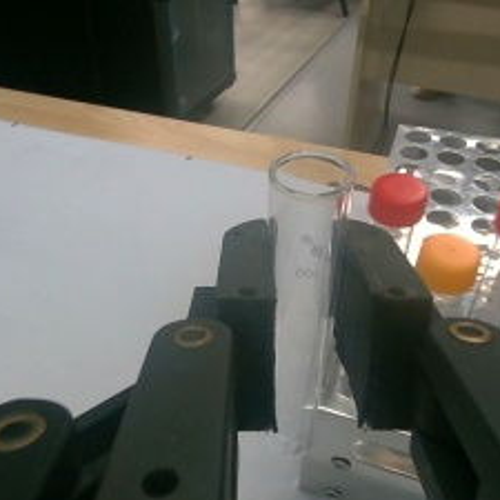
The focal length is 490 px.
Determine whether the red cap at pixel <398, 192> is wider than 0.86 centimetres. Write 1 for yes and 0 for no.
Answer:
1
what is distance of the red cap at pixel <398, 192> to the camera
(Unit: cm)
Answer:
It's about 17.5 centimetres away.
